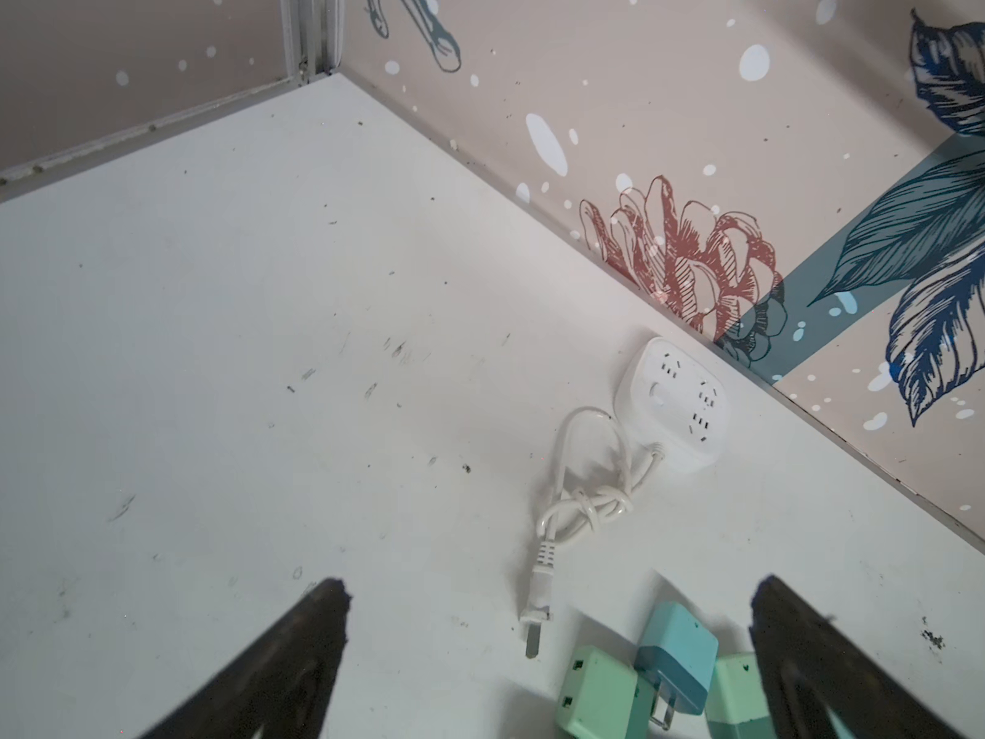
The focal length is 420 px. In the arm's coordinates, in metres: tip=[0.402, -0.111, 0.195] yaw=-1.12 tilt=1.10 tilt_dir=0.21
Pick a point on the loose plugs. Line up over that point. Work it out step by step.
Loose plugs: pixel (674, 653)
Going straight down, the gripper lands at: (405, 633)
Gap right in the picture ≈ 0.160 m
Gap up in the picture ≈ -0.011 m
Picture right, in the arm's axes = (cos(yaw), sin(yaw)) = (cos(-1.12), sin(-1.12)) = (0.436, -0.900)
Picture up, in the arm's axes = (-sin(yaw), cos(yaw)) = (0.900, 0.436)
Move = gap right * picture right + gap up * picture up = 0.160 * (0.436, -0.900) + (-0.011) * (0.900, 0.436) = (0.060, -0.149) m
New position = tip + move = (0.402, -0.111) + (0.060, -0.149) = (0.462, -0.260) m
Length of the move = sqrt(0.060^2 + (-0.149)^2) = 0.161 m
Lined up to begin with (within 0.02 m)? 0.161 >= 0.02, so no
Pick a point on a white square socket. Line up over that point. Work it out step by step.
White square socket: pixel (674, 404)
Going straight down, the gripper lands at: (405, 633)
Gap right in the picture ≈ 0.193 m
Gap up in the picture ≈ 0.157 m
Picture right, in the arm's axes = (cos(yaw), sin(yaw)) = (cos(-1.12), sin(-1.12)) = (0.436, -0.900)
Picture up, in the arm's axes = (-sin(yaw), cos(yaw)) = (0.900, 0.436)
Move = gap right * picture right + gap up * picture up = 0.193 * (0.436, -0.900) + 0.157 * (0.900, 0.436) = (0.225, -0.105) m
New position = tip + move = (0.402, -0.111) + (0.225, -0.105) = (0.627, -0.216) m
Length of the move = sqrt(0.225^2 + (-0.105)^2) = 0.248 m
Lined up to begin with (within 0.02 m)? 0.248 >= 0.02, so no
